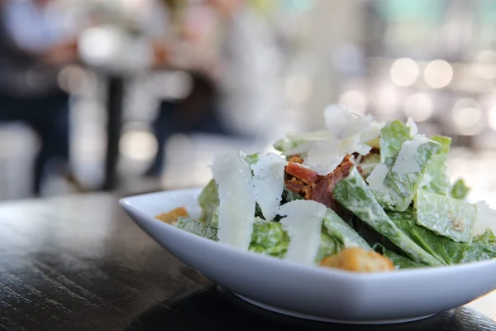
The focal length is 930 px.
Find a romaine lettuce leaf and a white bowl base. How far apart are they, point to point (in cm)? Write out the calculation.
Romaine lettuce leaf: at (377, 215), depth ≈ 46.1 cm
White bowl base: at (327, 319), depth ≈ 46.1 cm
Difference in the image plane ≈ 5.7 cm
Depth difference = 46.1 - 46.1 = 0.0 cm
Total distance = sqrt(difference in the image plane^2 + depth difference^2) = sqrt(5.7^2 + 0.0^2) = 5.7 cm
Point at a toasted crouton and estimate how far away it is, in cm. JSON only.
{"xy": [358, 261], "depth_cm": 41.8}
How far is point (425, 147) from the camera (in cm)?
49.1
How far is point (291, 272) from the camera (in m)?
0.41
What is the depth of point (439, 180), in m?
0.55
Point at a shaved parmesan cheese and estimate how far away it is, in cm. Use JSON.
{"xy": [234, 199], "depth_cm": 47.3}
